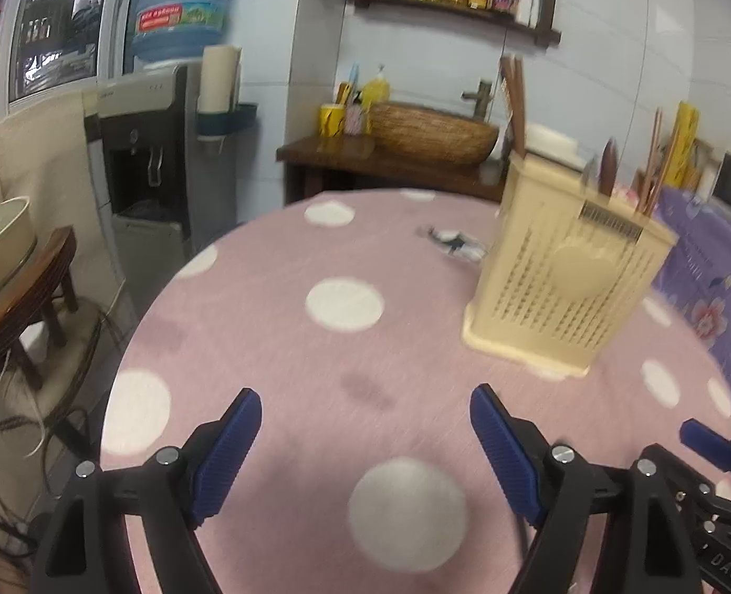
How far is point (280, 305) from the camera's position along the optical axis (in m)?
0.280

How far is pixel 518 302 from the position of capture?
0.760 ft

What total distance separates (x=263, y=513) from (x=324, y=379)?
0.345 ft

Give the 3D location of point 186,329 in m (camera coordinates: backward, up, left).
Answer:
(-0.240, -0.026, 0.151)

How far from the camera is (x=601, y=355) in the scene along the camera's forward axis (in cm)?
27.4

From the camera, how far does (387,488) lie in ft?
0.535

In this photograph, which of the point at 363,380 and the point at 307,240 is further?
the point at 307,240

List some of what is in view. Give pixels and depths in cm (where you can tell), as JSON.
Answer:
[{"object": "woven basin", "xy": [432, 129], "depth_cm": 70.9}, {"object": "holder", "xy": [565, 277], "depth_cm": 20.3}, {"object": "water dispenser", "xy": [150, 160]}, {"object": "stool", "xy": [78, 350]}]

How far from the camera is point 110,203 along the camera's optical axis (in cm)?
71.0

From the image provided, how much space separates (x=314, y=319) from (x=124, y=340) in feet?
3.451

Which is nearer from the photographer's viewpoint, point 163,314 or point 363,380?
point 363,380

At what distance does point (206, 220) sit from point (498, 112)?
1072 mm

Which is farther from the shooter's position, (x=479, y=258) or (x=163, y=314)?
(x=479, y=258)

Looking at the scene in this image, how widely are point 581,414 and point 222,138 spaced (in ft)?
2.736

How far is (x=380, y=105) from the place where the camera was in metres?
0.754

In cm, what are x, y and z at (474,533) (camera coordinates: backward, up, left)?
(-14.0, -13.6, -6.3)

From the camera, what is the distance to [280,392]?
0.209m

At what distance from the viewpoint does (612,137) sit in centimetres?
88.7
